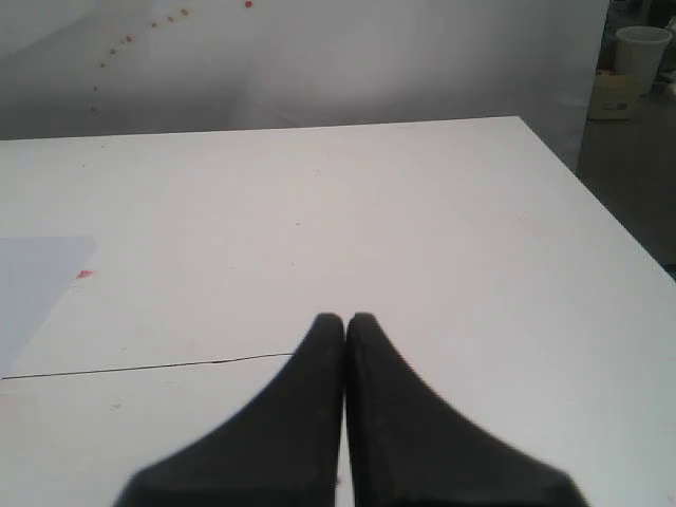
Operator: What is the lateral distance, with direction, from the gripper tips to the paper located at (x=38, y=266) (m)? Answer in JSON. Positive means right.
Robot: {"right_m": -0.246}
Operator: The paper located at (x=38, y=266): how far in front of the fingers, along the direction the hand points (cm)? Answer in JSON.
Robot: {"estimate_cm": 30.0}
